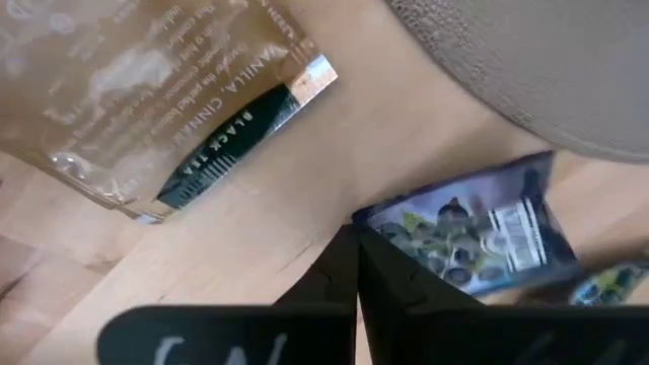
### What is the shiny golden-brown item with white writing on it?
A black tea sachet

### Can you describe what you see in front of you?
A golden-brown tea sachet, a dark blue packet with berries on it, part of another small packet and a rounded grey object lie on a light wooden surface, with my black gripper at the bottom.

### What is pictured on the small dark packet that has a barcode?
It has a picture of dark, round berries with some green among them.

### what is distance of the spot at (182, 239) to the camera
8.8 cm

